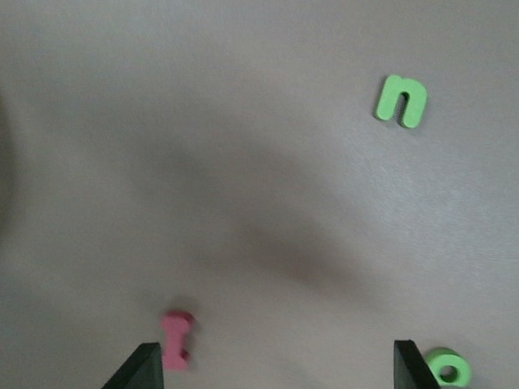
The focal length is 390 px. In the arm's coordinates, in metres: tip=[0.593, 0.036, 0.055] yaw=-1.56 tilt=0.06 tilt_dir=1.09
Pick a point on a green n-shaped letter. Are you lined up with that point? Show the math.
Green n-shaped letter: pixel (398, 86)
Spot straight below the gripper: (290, 299)
Error right in the image ≈ 0.059 m
Error up in the image ≈ 0.116 m
Image right, in the arm's axes = (cos(yaw), sin(yaw)) = (cos(-1.56), sin(-1.56)) = (0.011, -1.000)
Image up, in the arm's axes = (-sin(yaw), cos(yaw)) = (1.000, 0.011)
Move = error right * image right + error up * image up = 0.059 * (0.011, -1.000) + 0.116 * (1.000, 0.011) = (0.117, -0.058) m
Target = tip + move = (0.593, 0.036) + (0.117, -0.058) = (0.710, -0.022) m
Distance to move = sqrt(0.117^2 + (-0.058)^2) = 0.131 m
Lined up (within 0.02 m)? 0.131 >= 0.02, so no
